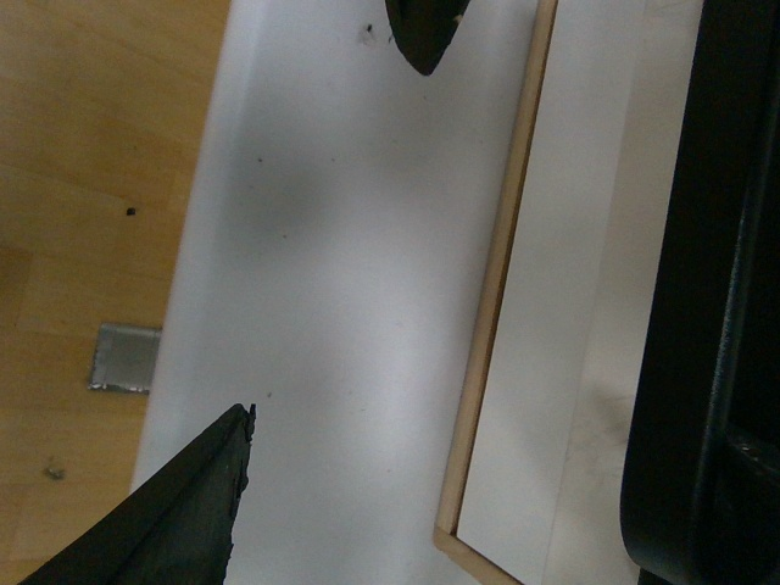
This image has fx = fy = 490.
the handle near (707,305) in-plane end effector correction: 44 mm to the right, 29 mm up.
